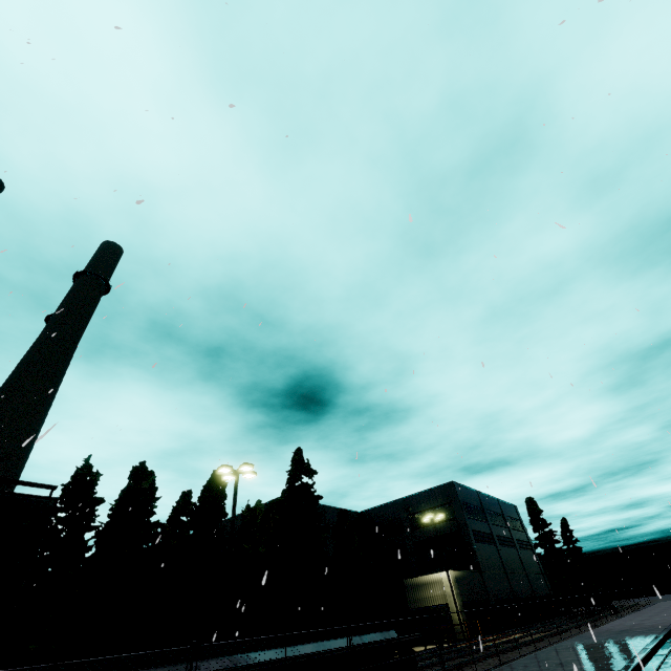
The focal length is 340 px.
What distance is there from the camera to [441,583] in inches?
1318

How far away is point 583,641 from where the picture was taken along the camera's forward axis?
19.5m

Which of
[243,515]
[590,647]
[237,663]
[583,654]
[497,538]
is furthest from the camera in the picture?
[497,538]

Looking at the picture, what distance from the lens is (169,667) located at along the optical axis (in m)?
8.02

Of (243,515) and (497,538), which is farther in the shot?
(497,538)

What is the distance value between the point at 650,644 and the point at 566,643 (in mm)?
5908

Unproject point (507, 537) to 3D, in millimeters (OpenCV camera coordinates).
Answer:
(25655, 30022, 49906)

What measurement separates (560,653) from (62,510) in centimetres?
4195

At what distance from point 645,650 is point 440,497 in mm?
32389

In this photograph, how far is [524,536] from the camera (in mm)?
55625

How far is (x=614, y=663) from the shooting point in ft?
40.6

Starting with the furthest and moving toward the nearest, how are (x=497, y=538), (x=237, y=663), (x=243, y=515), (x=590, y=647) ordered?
(x=497, y=538) > (x=243, y=515) > (x=590, y=647) > (x=237, y=663)

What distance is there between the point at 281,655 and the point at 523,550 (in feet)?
188

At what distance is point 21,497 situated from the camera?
7.39 meters

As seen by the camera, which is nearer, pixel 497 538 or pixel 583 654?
pixel 583 654

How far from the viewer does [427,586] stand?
34219 millimetres

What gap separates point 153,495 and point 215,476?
620 cm

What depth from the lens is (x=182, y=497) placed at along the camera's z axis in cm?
4375

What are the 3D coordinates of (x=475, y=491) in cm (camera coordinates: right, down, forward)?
(2064, 2296, 4947)

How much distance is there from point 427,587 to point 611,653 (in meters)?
23.4

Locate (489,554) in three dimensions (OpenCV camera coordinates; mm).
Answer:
(19400, 27610, 42375)

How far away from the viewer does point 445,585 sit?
33031mm

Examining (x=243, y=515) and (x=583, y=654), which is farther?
(x=243, y=515)
